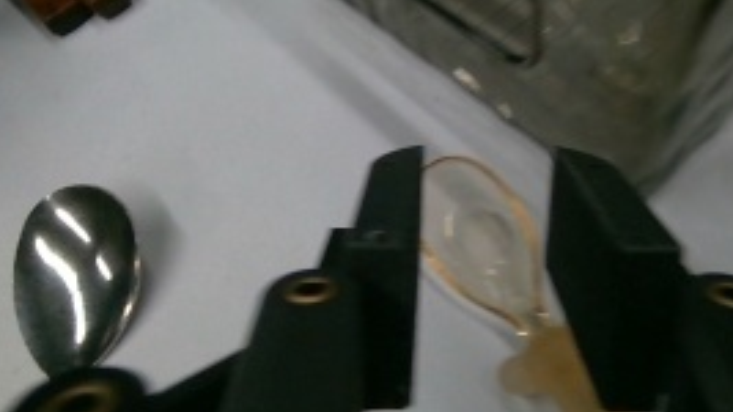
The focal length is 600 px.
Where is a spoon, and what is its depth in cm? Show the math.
Pixel: (78, 265)
Edges: (15, 280), (138, 280)
Size in the image = 138 - 15 = 123 px
Physical size ≈ 3.3 cm
Depth = focal length × physical size / size in the image = 600 × 3.3 / 123 = 16.1 cm
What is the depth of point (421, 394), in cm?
14.1
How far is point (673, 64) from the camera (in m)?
0.117
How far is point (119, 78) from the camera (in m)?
0.220
